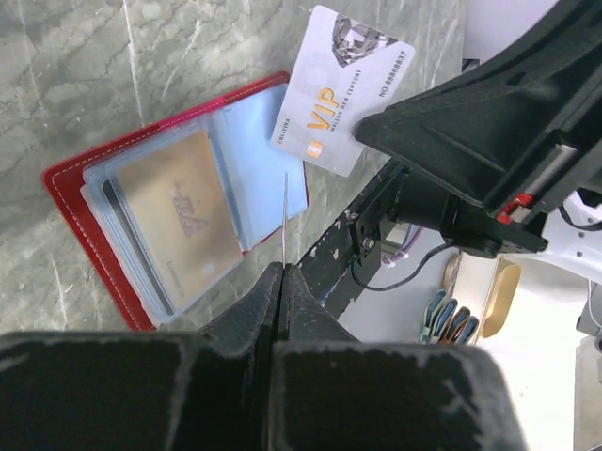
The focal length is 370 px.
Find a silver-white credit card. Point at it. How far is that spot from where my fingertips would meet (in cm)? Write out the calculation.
Where the fingertips would meet: pixel (303, 274), depth ≈ 14.9 cm
Silver-white credit card: pixel (350, 66), depth ≈ 18.9 cm
Forward = object depth − fingertip depth = 18.9 − 14.9 = 4.0 cm
Right of the fingertips ≈ 2.5 cm
Down from the fingertips ≈ -10.2 cm
Total distance = √(forward² + right² + down²) = √(4.0² + 2.5² + (-10.2)²) = 11.2 cm
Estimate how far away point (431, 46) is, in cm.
42.0
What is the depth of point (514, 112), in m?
0.172
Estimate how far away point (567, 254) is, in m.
0.337
